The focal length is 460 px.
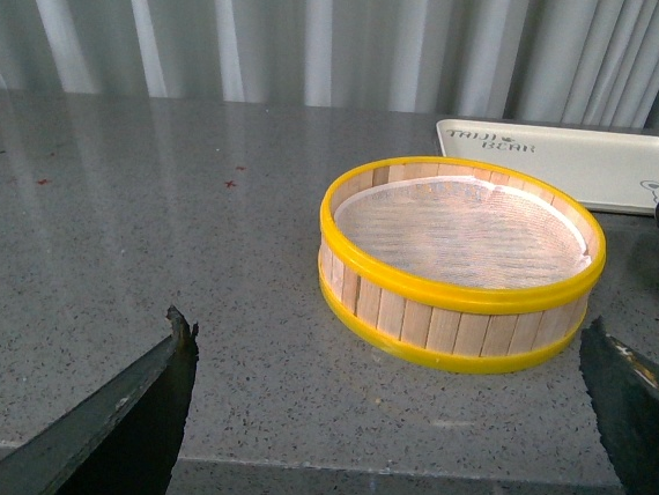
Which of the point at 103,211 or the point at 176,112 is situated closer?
the point at 103,211

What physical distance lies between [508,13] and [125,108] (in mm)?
621

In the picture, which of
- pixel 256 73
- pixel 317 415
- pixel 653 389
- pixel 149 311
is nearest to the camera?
pixel 653 389

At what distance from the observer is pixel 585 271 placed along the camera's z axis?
294mm

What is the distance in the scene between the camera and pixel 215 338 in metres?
0.320

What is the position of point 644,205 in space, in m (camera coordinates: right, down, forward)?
(0.369, -0.049, 0.526)

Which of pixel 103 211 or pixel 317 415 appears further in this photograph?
pixel 103 211

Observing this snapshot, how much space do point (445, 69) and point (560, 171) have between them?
278 millimetres

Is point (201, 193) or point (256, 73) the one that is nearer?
point (201, 193)

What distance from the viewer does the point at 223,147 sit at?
2.062 feet

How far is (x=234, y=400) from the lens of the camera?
0.277 metres

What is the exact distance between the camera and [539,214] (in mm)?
406

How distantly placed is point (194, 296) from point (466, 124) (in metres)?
0.554

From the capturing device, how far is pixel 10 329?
322mm

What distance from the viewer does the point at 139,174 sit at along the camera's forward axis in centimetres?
54.4

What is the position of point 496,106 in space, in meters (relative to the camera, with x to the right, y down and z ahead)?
(0.283, -0.238, 0.770)

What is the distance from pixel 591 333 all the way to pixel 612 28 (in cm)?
78.3

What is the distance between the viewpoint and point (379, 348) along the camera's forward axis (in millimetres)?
315

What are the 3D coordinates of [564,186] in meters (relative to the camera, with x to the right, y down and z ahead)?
(0.295, -0.076, 0.567)

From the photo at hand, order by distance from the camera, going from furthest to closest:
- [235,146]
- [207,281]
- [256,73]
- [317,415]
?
[256,73]
[235,146]
[207,281]
[317,415]

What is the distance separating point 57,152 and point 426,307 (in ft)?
1.759

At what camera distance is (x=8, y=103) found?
2.498 feet

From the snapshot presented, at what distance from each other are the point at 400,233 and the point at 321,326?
116mm
